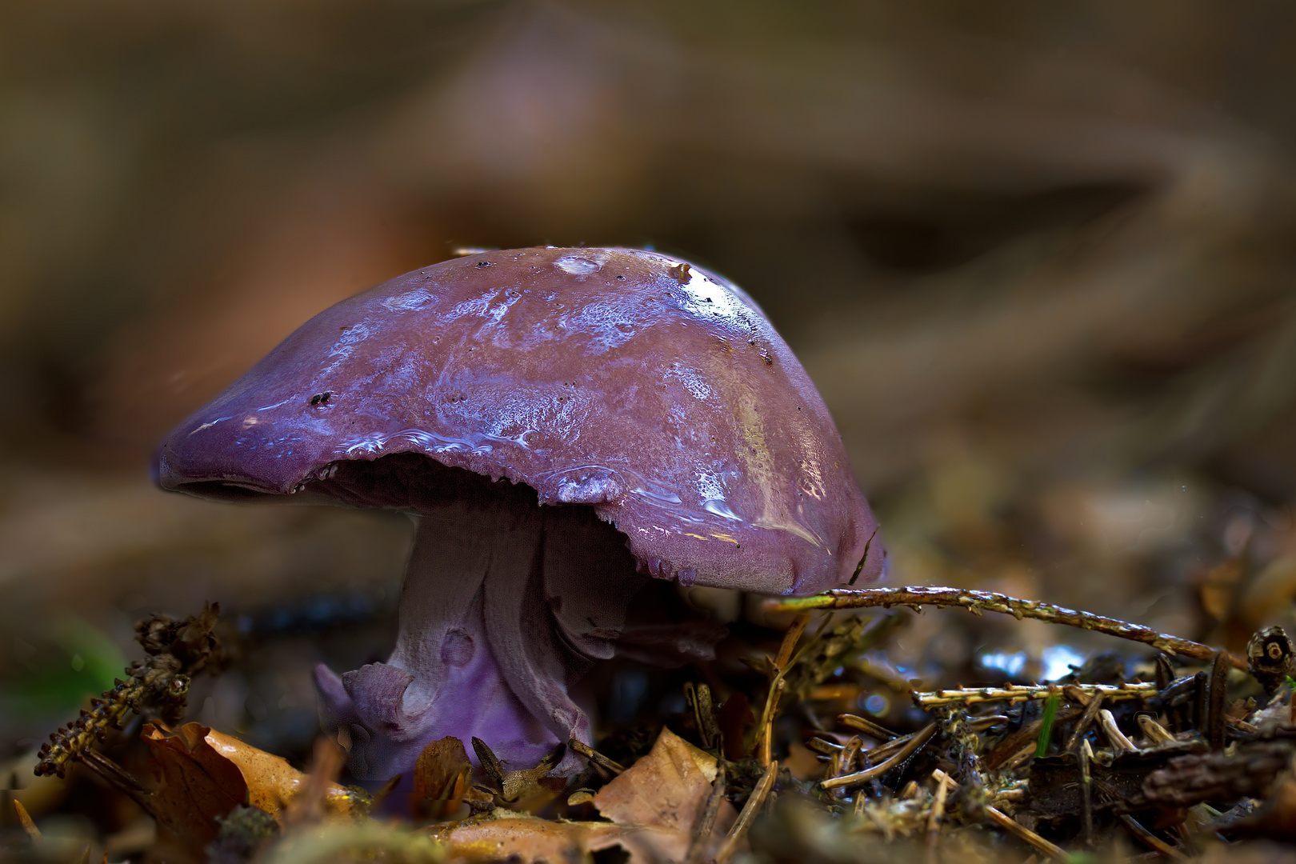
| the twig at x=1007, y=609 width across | 0.2 centimetres |
